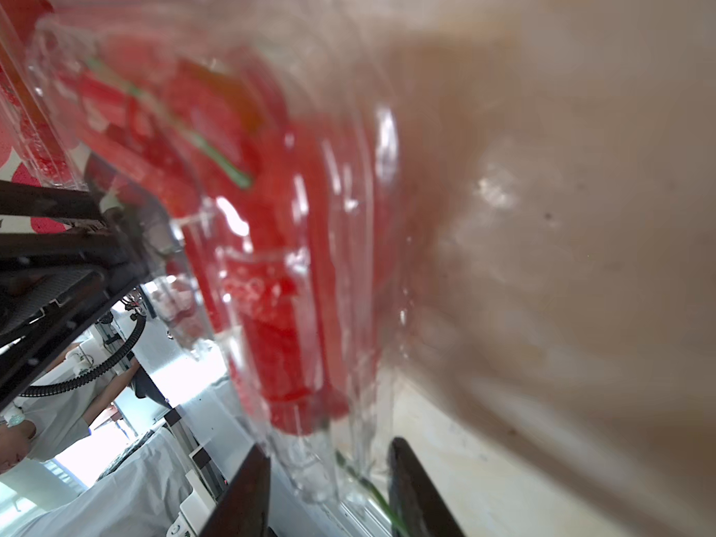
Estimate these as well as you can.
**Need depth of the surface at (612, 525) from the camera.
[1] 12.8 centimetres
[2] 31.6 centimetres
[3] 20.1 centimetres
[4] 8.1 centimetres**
4

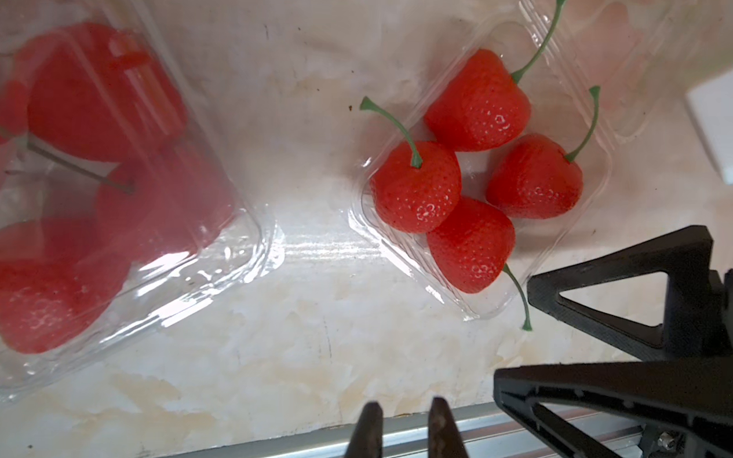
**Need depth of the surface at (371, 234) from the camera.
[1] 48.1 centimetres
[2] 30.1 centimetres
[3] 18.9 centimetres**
3

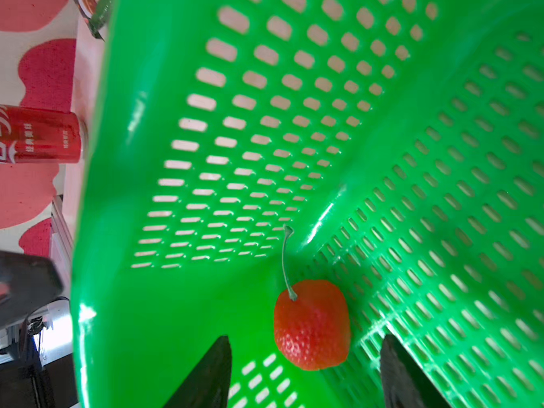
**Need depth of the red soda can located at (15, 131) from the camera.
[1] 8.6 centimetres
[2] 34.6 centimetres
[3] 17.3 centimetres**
2

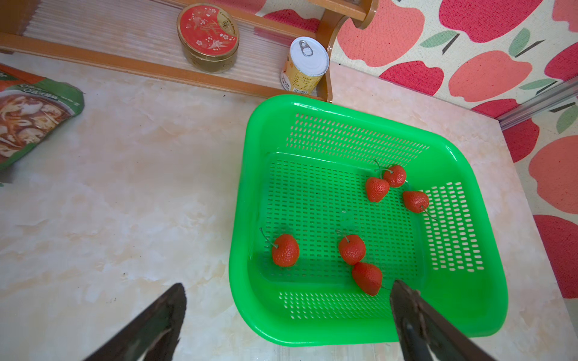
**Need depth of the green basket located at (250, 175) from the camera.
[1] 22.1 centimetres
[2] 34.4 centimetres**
1

